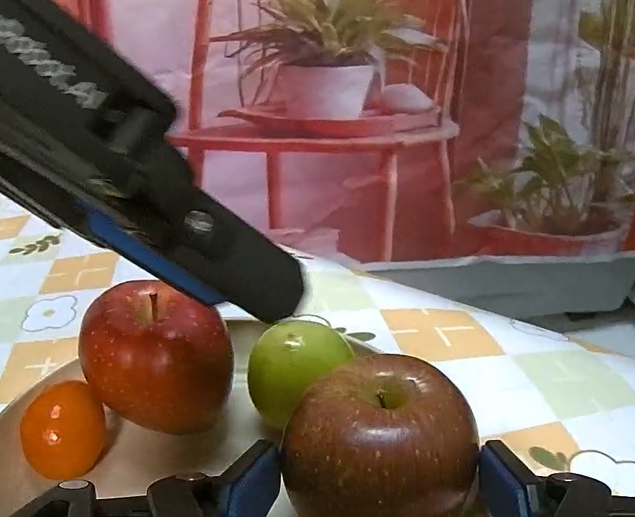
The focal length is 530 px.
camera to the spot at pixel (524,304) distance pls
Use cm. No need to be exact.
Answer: 103 cm
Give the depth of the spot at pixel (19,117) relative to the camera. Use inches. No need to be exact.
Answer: 3 in
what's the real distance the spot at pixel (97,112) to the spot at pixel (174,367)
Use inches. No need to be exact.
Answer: 5 in
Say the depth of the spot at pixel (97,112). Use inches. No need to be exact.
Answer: 3 in
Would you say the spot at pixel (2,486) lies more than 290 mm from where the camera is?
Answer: no
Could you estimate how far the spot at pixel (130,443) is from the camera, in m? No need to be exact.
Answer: 0.21 m
